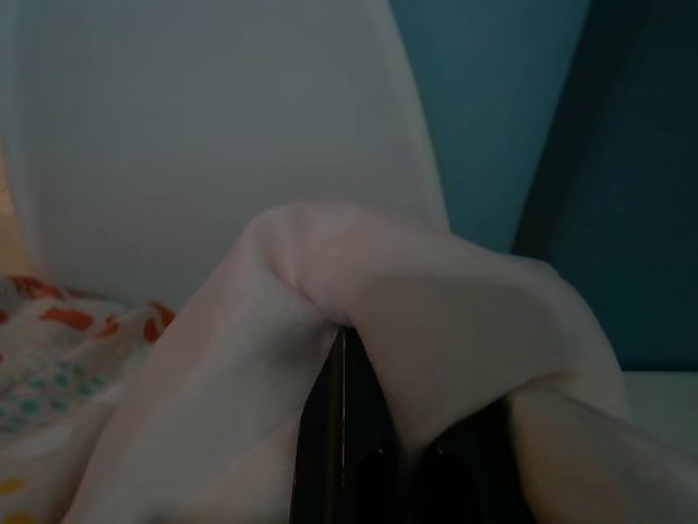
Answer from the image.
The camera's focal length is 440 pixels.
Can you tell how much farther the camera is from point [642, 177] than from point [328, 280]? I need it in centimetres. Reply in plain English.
Point [642, 177] sits 22 cm further back.
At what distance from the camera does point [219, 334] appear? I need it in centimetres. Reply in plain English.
Estimated at 10 cm.
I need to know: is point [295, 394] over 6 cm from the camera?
Yep.
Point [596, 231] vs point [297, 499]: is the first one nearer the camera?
Nope.
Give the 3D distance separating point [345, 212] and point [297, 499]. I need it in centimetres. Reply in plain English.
Straight line: 7 cm.
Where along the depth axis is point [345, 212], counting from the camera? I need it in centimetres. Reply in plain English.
12 cm or so.
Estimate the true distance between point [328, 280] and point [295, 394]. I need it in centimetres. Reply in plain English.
It comes to 3 cm.
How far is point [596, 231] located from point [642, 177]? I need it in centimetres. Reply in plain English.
That's roughly 6 cm.
